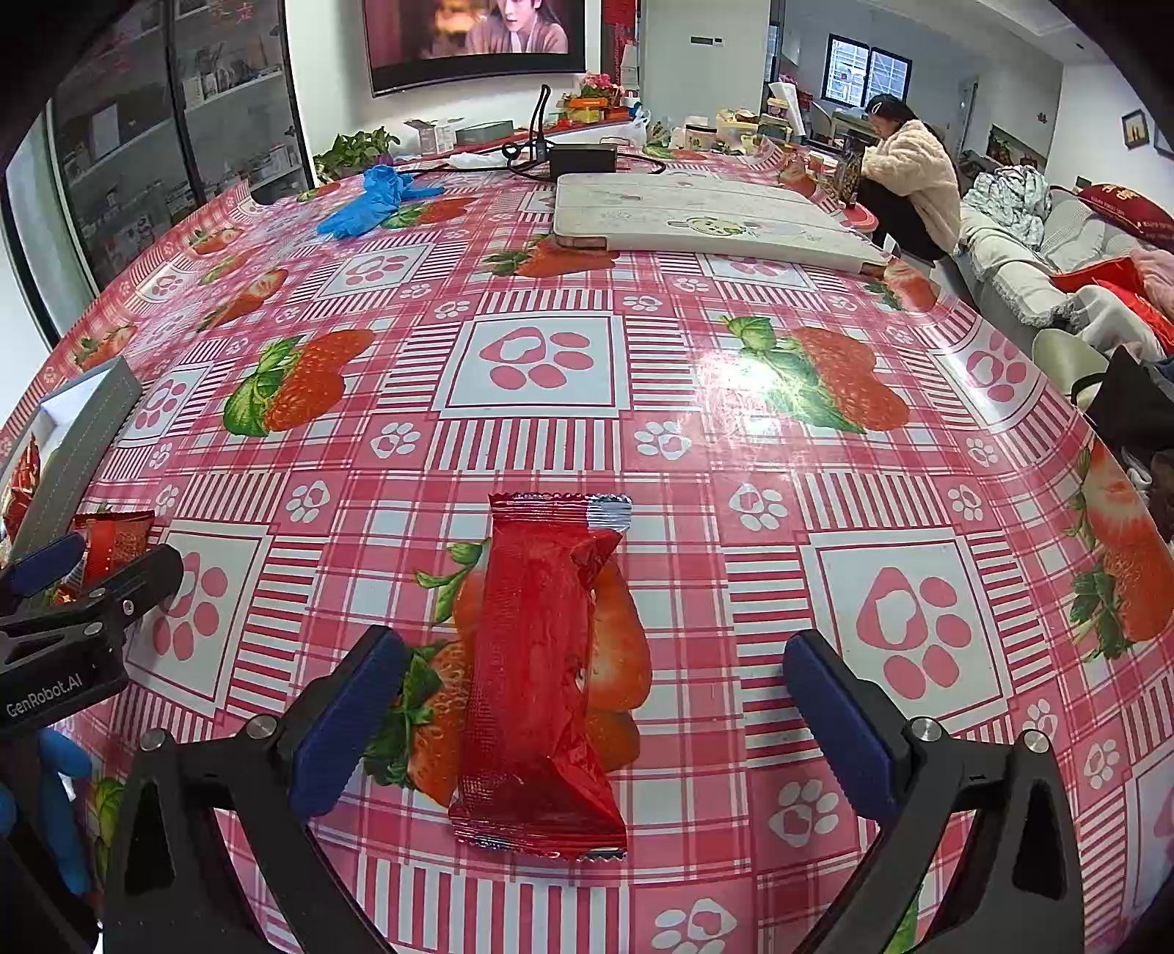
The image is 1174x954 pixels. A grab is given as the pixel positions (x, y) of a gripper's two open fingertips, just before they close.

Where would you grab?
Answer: [[439, 658], [637, 671]]

